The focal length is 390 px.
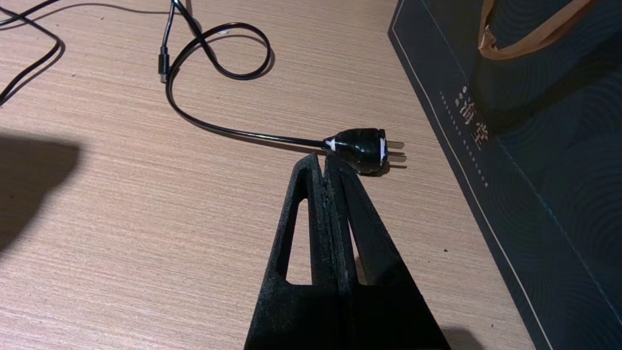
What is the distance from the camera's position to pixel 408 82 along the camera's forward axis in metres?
0.326

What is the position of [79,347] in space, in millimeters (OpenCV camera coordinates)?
(-114, 85, 180)

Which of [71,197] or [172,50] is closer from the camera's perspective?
[71,197]

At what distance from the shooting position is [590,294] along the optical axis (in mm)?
175

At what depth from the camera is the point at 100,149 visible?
0.251m

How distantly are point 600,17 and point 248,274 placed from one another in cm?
20.0

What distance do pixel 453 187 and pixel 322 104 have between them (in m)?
0.113

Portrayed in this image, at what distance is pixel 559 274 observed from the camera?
0.190 meters

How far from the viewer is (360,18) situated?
1.225 ft

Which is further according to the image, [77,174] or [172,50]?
[172,50]

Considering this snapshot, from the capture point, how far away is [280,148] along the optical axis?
0.880ft

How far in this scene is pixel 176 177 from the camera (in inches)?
9.61

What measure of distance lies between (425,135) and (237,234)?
0.520 ft

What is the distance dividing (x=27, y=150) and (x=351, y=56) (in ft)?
0.845

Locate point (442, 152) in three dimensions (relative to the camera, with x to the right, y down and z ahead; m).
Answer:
(0.094, -0.016, 0.282)

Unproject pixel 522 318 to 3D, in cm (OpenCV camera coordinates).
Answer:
(11.6, 7.9, 21.5)

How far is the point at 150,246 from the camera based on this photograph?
0.704 feet

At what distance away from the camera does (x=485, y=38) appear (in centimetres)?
20.2

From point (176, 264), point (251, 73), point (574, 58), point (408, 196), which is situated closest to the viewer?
point (574, 58)

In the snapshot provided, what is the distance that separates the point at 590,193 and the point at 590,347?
7.0 cm

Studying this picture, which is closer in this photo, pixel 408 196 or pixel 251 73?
pixel 408 196

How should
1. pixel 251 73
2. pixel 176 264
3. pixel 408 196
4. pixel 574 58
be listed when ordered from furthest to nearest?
pixel 251 73 > pixel 408 196 > pixel 176 264 > pixel 574 58

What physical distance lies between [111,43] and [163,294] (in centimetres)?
23.1
